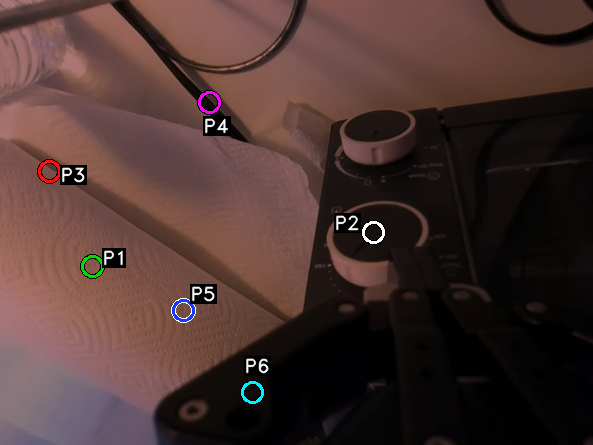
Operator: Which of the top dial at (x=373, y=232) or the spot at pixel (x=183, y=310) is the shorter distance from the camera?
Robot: the top dial at (x=373, y=232)
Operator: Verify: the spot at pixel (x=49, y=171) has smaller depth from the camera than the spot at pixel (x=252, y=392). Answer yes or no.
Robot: no
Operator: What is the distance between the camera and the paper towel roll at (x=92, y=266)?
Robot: ~33.4 cm
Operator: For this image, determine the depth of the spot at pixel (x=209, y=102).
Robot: ~31.8 cm
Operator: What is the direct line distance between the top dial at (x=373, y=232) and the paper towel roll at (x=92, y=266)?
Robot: ~23.4 cm
